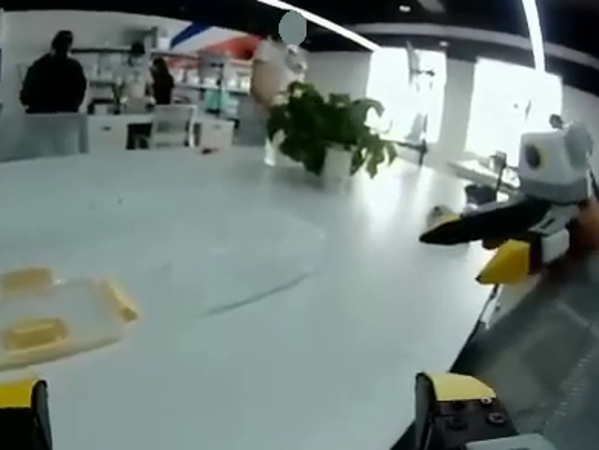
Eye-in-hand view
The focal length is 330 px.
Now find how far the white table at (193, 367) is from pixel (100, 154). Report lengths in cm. 97.5
